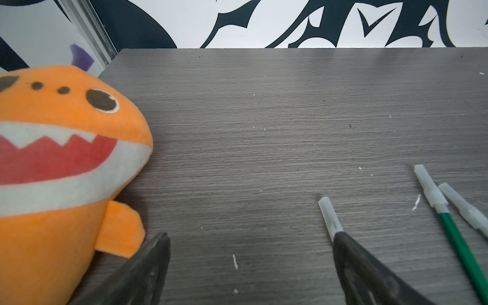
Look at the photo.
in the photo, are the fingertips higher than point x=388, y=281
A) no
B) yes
B

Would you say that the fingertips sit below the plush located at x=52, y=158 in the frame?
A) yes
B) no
A

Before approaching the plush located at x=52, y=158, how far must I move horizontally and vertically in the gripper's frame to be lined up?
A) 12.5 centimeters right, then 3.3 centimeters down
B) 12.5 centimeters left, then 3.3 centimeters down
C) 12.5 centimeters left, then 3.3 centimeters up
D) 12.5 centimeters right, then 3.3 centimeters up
C

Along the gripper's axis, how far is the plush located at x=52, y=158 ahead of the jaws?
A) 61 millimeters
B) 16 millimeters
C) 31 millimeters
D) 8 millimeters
C

